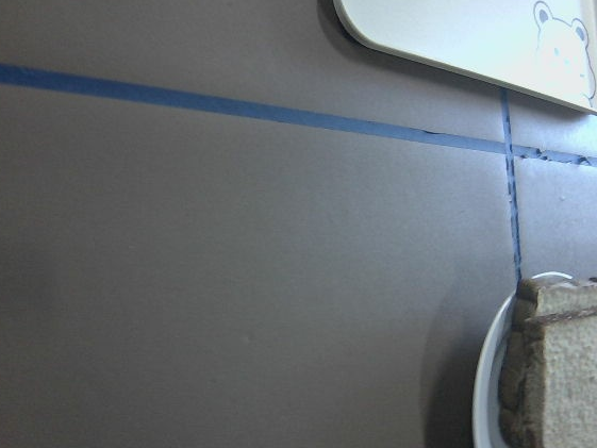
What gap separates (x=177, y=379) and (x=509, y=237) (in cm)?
30.5

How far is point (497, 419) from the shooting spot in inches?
14.06

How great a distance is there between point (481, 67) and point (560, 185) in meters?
0.147

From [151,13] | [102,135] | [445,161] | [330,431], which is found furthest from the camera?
[445,161]

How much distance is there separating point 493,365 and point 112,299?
0.265m

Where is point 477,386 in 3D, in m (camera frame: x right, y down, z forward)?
(0.124, 0.113, 0.340)

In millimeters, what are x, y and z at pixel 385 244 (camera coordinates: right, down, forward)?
(62, 14, 350)

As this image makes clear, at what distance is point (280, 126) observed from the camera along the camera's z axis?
312 mm

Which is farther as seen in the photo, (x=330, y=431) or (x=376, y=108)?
(x=376, y=108)

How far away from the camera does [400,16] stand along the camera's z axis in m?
0.380

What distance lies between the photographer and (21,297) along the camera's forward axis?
227mm

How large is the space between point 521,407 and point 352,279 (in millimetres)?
150

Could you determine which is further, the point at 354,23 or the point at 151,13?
the point at 354,23

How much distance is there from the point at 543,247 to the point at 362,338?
0.740 feet

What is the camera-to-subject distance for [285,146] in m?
0.313

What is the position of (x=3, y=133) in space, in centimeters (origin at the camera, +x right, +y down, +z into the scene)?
(-13.6, -4.2, 23.1)

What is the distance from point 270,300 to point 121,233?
94 mm

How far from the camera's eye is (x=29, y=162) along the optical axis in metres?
0.235

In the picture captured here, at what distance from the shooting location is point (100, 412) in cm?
23.8

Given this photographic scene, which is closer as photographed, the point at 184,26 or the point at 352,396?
the point at 184,26

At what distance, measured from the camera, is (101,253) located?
247 mm

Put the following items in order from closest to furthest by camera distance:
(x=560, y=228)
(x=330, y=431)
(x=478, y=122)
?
(x=330, y=431), (x=478, y=122), (x=560, y=228)

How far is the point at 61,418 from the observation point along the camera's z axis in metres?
0.229
